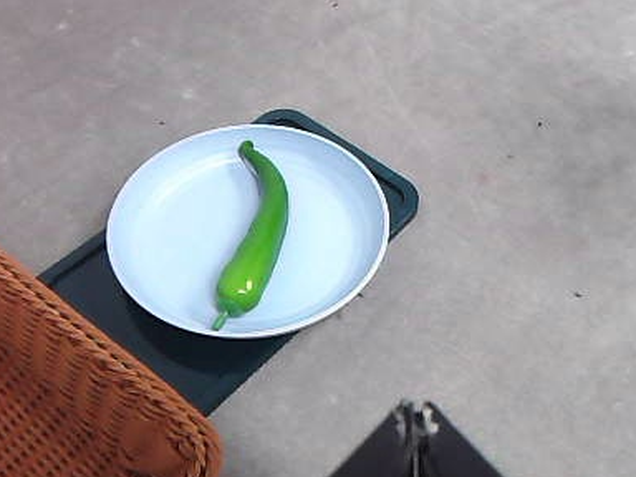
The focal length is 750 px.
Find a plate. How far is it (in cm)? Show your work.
Pixel: (181, 216)
Edge pixels: (108, 231), (388, 231)
Size in pixels = 388 − 108 = 280 px
Physical size ≈ 20.4 cm
Depth = focal length × physical size ÷ size in pixels = 750 × 20.4 ÷ 280 = 54.6 cm
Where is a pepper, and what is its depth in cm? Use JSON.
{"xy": [247, 274], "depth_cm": 52.9}
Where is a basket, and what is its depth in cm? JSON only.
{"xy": [33, 449], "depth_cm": 45.6}
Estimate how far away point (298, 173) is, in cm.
61.6
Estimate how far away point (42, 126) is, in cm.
62.7
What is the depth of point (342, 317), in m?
0.54
